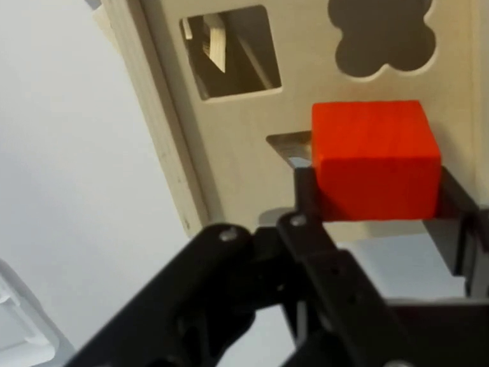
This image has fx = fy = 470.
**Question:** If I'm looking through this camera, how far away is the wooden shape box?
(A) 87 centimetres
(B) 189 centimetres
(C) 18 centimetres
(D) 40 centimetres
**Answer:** C

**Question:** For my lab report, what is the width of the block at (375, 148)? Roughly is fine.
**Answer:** 4 centimetres

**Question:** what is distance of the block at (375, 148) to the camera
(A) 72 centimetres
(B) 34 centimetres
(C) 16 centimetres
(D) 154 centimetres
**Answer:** C

